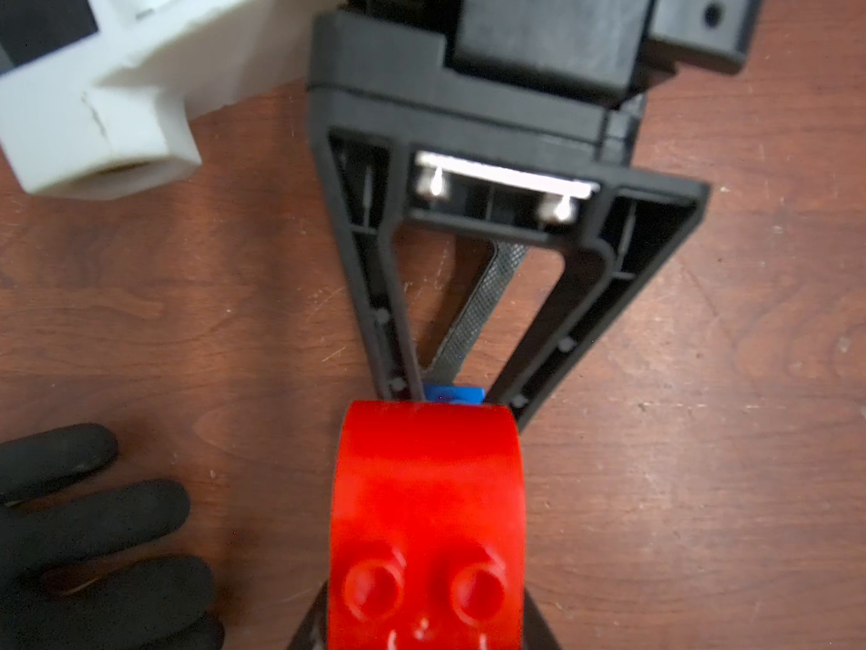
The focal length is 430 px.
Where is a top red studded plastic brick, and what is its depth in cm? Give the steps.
Position in the image: (425, 513)
Edge pixels: (330, 557), (525, 563)
Apparent span = sqrt((525 - 330)^2 + (563 - 557)^2) = 195 px
Physical span: about 3.2 cm
Depth = focal length * physical span / apparent span = 430 * 3.2 / 195 = 7.1 cm
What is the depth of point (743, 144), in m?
0.163
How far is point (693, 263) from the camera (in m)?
0.163
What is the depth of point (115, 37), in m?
0.087
